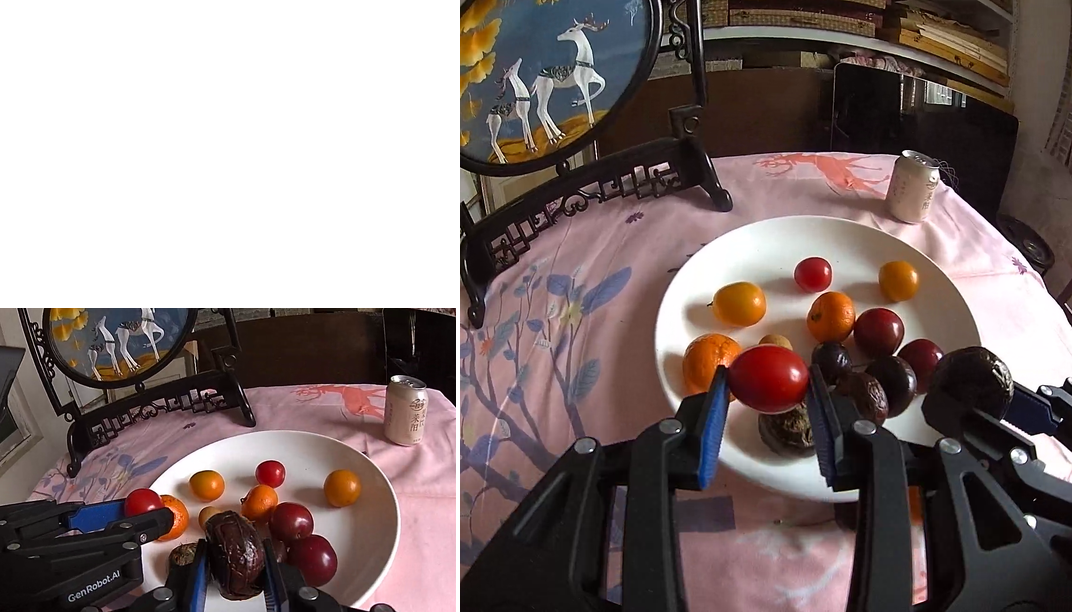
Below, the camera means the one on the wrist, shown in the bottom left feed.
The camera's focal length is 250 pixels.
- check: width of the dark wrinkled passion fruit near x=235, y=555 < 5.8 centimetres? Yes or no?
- yes
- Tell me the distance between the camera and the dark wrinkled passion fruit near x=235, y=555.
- 9.9 centimetres
